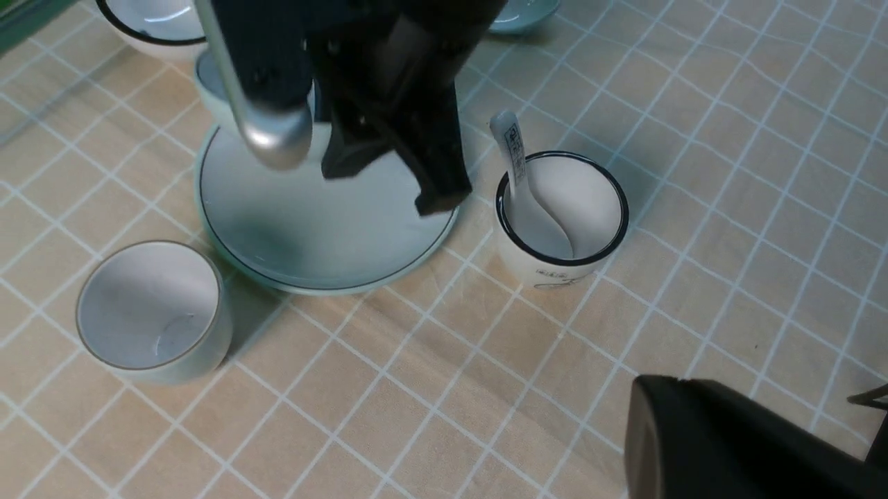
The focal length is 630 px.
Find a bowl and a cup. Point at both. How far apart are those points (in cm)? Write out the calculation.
Bowl: pixel (152, 307), depth ≈ 37.5 cm
Cup: pixel (578, 191), depth ≈ 39.0 cm
Difference in the image plane ≈ 26.6 cm
Depth difference = 39.0 - 37.5 = 1.5 cm
Total distance = √(difference in the image plane² + depth difference²) = √(26.6² + 1.5²) = 26.6 cm
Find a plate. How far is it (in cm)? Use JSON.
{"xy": [322, 236], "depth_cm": 42.1}
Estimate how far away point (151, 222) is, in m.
0.424
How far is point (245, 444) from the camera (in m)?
0.367
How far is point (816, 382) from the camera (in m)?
0.408
